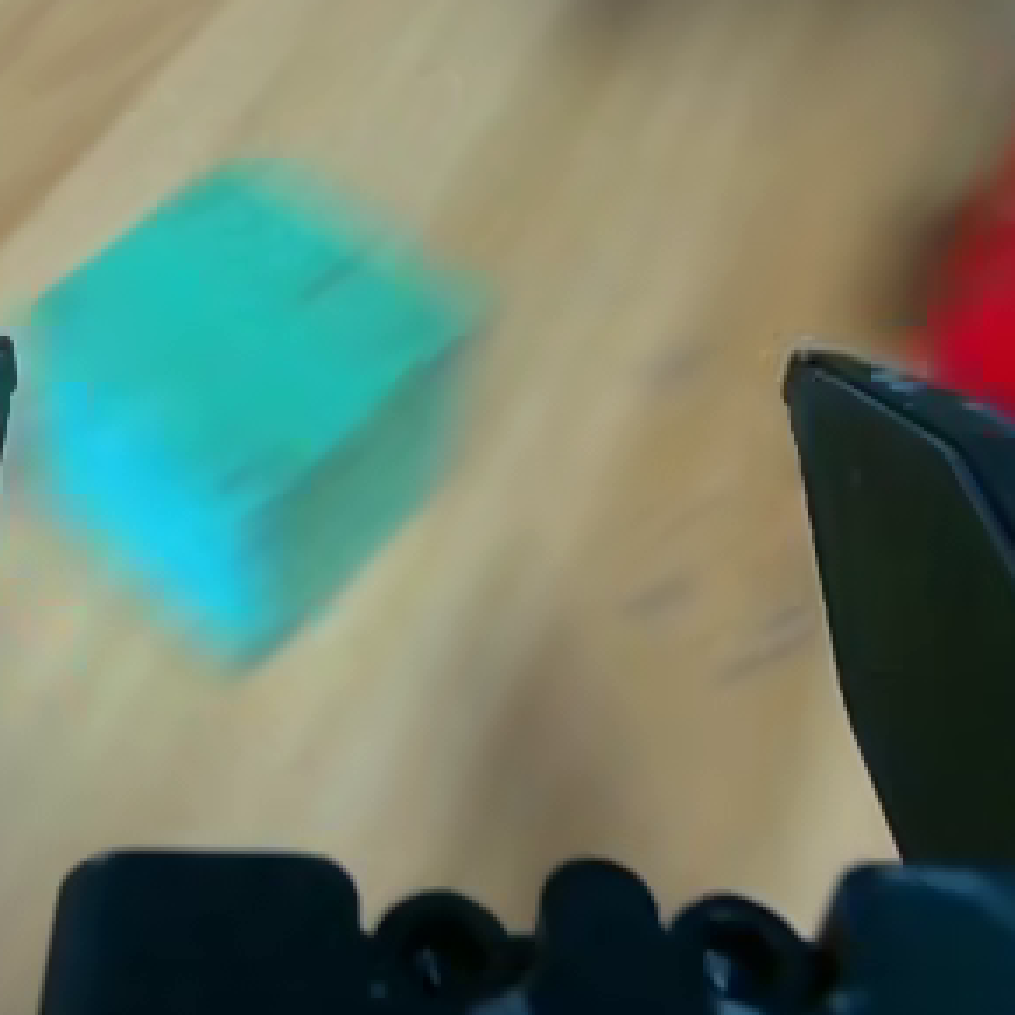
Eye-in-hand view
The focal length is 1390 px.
<question>Could a parallel gripper set to 3 centimetres close around the green block seen at (246, 404)? True or false?</question>
<answer>False.</answer>
<question>How far away from the viewer does the green block seen at (246, 404) sit, in cm? No need to be exact.</question>
<answer>16</answer>
